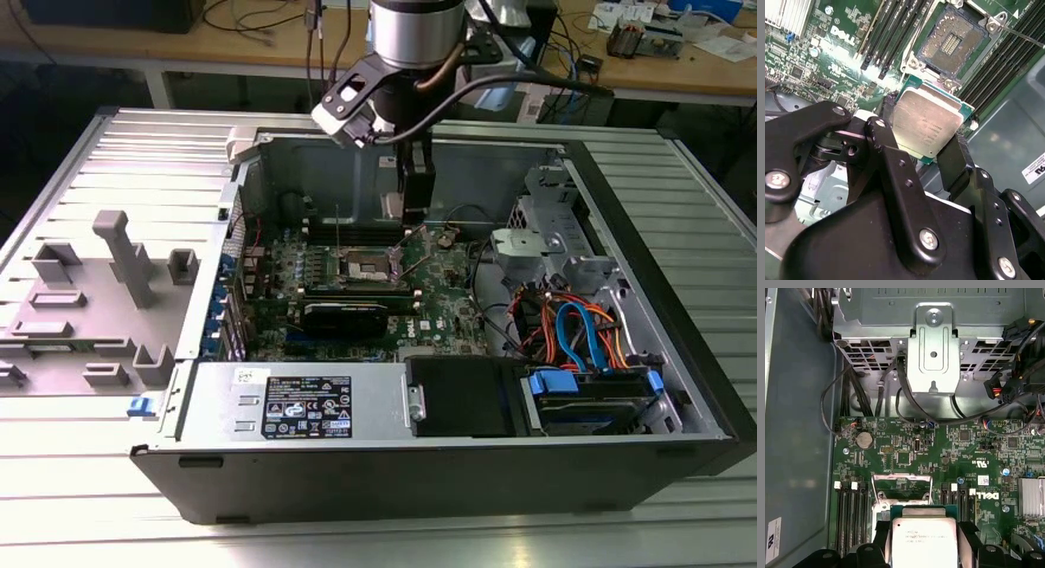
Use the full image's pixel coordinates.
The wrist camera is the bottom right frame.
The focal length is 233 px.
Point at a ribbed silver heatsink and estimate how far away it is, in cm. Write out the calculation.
Pixel: (1041, 497)
Edge pixels: (1040, 478), (1040, 516)
Size in pixels = 516 − 478 = 38 px
Actual size ≈ 4.3 cm
Distance from the camera = focal length × actual size ÷ size in pixels = 233 × 4.3 ÷ 38 = 26.4 cm
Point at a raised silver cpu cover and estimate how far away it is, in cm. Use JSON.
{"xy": [902, 477], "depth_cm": 28.2}
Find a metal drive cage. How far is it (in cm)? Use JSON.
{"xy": [934, 352], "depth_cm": 21.5}
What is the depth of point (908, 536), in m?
0.15
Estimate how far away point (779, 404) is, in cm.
17.2
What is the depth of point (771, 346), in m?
0.15
